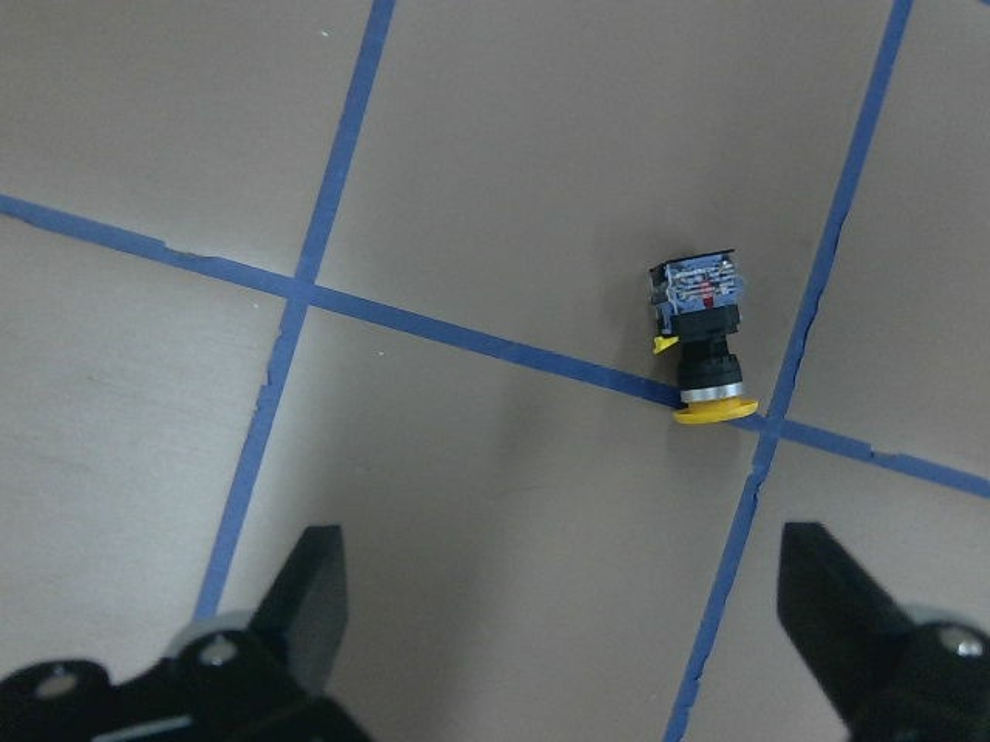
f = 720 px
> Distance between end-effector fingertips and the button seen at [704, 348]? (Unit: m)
about 0.191 metres
